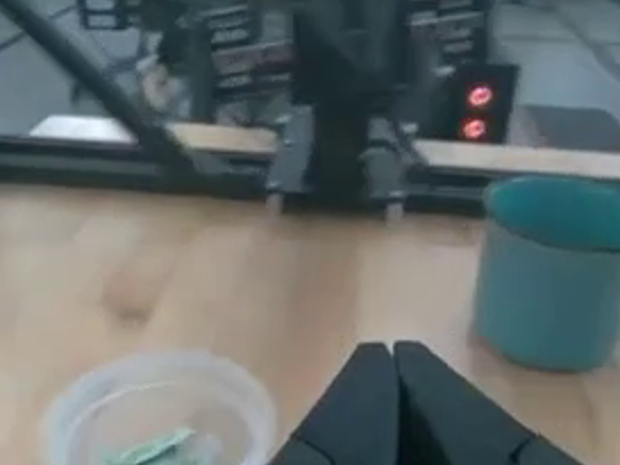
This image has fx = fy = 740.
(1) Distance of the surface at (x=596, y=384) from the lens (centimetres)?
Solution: 46.1 cm
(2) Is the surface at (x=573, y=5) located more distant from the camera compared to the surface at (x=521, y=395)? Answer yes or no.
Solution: yes
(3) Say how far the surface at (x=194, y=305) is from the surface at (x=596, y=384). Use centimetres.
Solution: 27.5 cm
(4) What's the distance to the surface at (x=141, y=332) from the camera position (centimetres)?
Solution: 49.4 cm
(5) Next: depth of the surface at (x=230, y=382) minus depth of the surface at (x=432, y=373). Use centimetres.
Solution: 28.1 cm
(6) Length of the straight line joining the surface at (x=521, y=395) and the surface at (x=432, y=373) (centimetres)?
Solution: 38.0 cm
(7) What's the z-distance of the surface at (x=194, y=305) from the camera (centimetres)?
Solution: 52.5 cm
